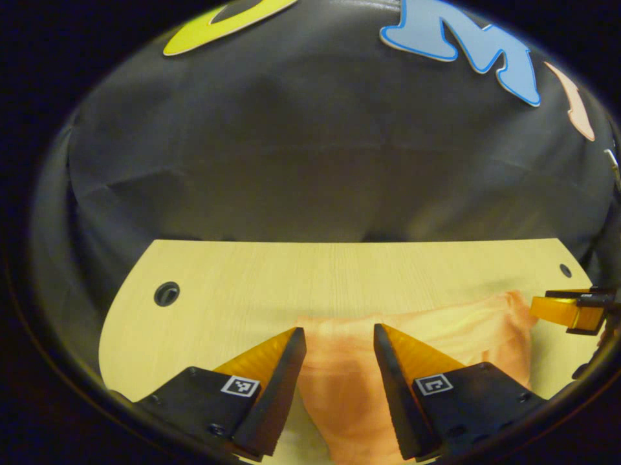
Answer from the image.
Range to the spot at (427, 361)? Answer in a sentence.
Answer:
In camera coordinates, the spot at (427, 361) has a depth of 7.8 cm.
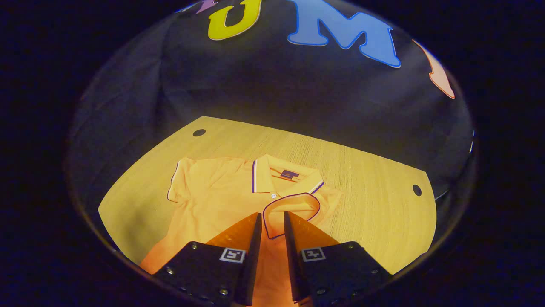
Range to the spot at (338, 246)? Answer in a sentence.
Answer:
In camera coordinates, the spot at (338, 246) has a depth of 6.5 cm.
